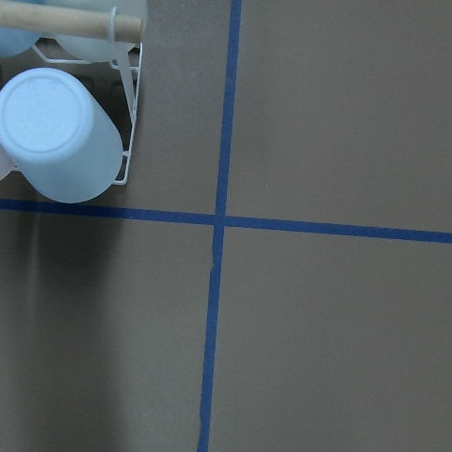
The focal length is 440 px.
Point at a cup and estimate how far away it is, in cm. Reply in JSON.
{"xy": [54, 129], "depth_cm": 24.1}
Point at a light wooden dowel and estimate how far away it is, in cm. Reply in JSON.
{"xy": [47, 19], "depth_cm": 23.1}
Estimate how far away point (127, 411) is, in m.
0.395
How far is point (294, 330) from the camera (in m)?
0.401
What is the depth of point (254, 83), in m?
0.409
